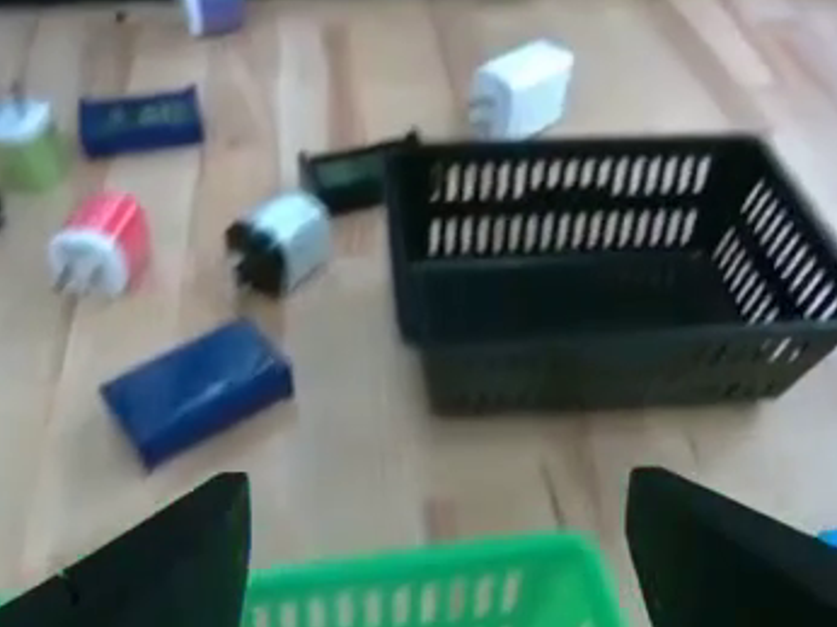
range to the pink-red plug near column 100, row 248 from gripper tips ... 10 in
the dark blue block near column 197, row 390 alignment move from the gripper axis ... 3 in to the left, 2 in down
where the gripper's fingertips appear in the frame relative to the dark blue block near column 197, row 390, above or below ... below
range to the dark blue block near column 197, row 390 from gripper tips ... 7 in
